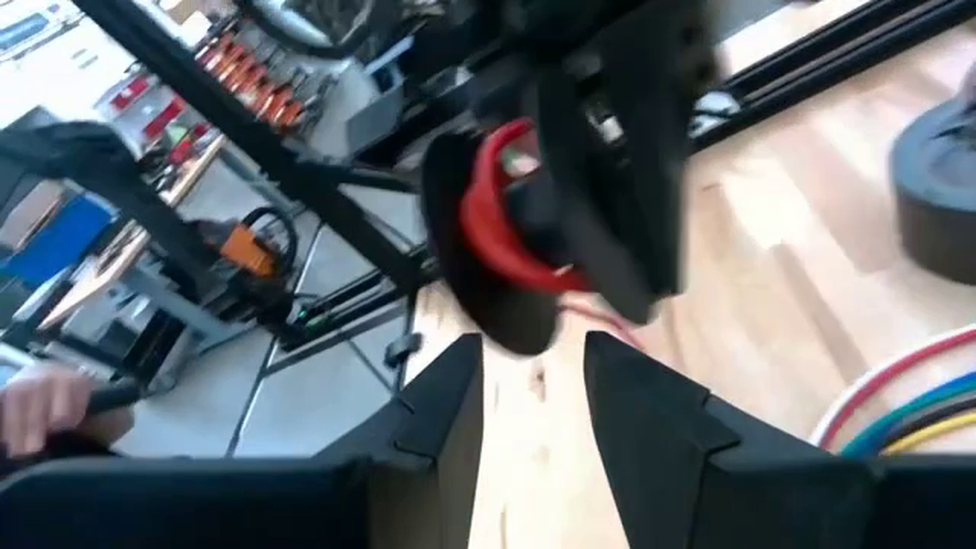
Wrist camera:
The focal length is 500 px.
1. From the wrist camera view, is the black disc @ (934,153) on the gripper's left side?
No.
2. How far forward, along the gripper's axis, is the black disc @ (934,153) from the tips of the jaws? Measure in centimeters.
That'd be 20.4 centimeters.
